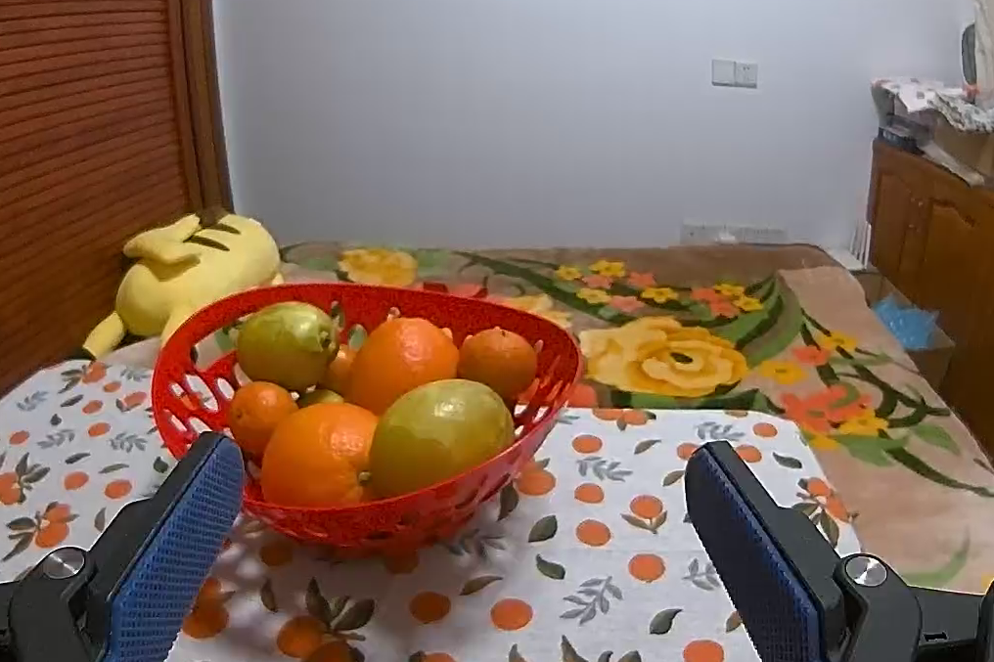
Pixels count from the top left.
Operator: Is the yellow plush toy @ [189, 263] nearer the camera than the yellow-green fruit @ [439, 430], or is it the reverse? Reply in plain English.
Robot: From the camera's viewpoint, the closer of the yellow plush toy @ [189, 263] and the yellow-green fruit @ [439, 430] is the yellow-green fruit.
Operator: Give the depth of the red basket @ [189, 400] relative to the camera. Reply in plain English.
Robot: The camera is separated from the red basket @ [189, 400] by 0.34 meters.
